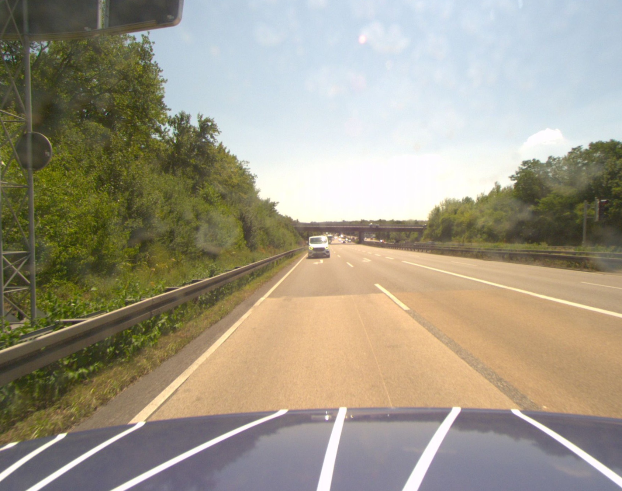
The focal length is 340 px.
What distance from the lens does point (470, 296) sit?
883 cm

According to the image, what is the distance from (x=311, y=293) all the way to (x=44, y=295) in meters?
6.26

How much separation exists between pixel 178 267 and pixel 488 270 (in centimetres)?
1537

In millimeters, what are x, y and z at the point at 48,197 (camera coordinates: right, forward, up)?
(-6969, 9761, 1305)

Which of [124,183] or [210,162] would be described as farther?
[210,162]

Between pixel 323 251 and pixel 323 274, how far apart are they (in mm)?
13363

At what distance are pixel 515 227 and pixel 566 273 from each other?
47.4 metres

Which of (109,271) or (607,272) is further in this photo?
(607,272)

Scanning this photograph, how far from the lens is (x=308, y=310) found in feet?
26.6

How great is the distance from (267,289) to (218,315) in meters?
4.20

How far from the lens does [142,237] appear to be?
13.0 meters

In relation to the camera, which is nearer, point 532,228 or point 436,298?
point 436,298

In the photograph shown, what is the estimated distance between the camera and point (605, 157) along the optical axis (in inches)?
1769

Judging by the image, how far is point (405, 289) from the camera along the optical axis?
415 inches

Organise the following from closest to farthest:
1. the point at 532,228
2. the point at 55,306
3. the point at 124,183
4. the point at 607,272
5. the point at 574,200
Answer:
the point at 55,306 → the point at 124,183 → the point at 607,272 → the point at 574,200 → the point at 532,228

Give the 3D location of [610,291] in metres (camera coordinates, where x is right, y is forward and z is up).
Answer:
(9.27, 9.51, -1.44)

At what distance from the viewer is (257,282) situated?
13.5 m

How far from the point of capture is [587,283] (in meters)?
11.5

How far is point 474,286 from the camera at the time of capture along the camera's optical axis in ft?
34.5

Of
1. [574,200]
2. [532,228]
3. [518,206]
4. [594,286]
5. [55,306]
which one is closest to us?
[55,306]

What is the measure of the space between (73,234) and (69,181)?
1.71 metres

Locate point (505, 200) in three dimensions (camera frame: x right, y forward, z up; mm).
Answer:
(41982, 68182, 9691)

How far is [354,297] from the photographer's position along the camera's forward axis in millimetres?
9748
